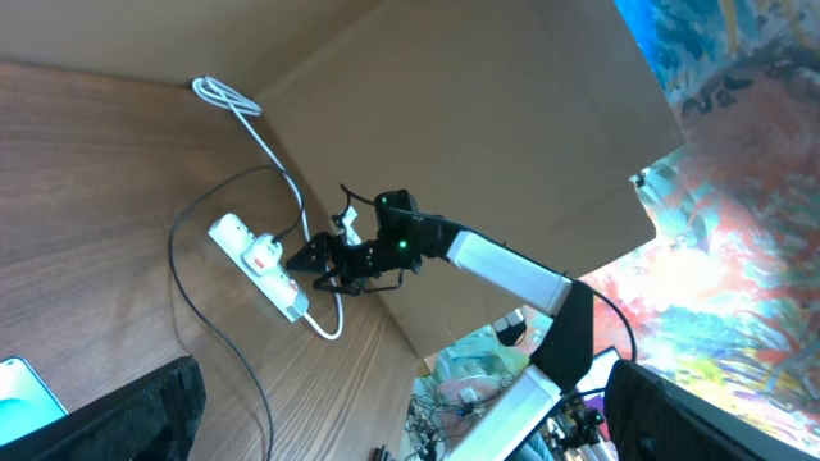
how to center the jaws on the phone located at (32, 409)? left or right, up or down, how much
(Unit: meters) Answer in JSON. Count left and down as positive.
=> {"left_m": 0.302, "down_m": 0.200}
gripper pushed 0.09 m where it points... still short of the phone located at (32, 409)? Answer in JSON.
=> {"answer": true}
